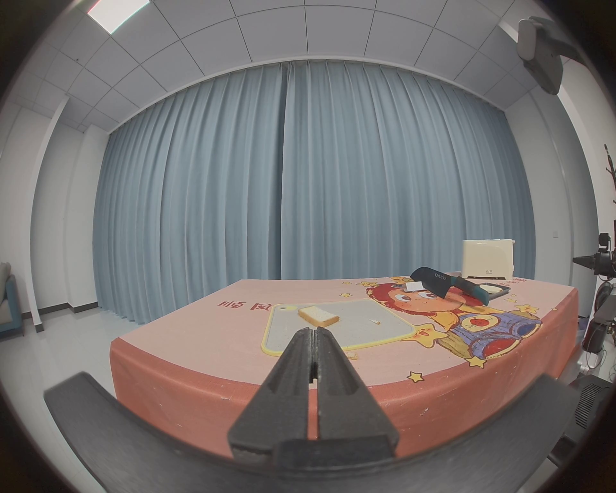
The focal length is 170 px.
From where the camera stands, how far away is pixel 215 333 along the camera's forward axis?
255 mm

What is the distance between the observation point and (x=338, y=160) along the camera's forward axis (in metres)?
1.191

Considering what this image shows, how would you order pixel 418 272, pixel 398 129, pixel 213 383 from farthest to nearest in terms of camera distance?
pixel 398 129 → pixel 418 272 → pixel 213 383

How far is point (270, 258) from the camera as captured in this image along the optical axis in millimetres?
1202

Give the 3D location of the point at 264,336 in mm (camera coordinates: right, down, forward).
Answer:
(-74, 149, 256)

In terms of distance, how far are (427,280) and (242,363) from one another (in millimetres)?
522

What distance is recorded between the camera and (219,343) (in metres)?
0.226

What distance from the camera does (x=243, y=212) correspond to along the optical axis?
1222 millimetres

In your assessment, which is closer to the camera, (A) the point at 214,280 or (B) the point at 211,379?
(B) the point at 211,379

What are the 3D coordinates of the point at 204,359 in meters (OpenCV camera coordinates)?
(-0.142, 0.155, 0.180)

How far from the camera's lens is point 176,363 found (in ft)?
0.522

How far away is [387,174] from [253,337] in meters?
1.370

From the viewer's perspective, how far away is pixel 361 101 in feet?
3.970

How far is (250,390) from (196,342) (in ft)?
0.472

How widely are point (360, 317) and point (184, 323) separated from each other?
1.193ft

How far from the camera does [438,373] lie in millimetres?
134

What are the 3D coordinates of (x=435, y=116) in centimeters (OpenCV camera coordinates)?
(129.1, -133.0, 115.6)

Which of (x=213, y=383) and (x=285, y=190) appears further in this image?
(x=285, y=190)

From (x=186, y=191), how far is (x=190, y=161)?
29.3 cm

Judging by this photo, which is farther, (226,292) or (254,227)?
(254,227)

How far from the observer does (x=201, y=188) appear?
1254mm

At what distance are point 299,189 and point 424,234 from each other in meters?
1.065

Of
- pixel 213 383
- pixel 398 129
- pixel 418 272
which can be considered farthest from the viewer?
pixel 398 129
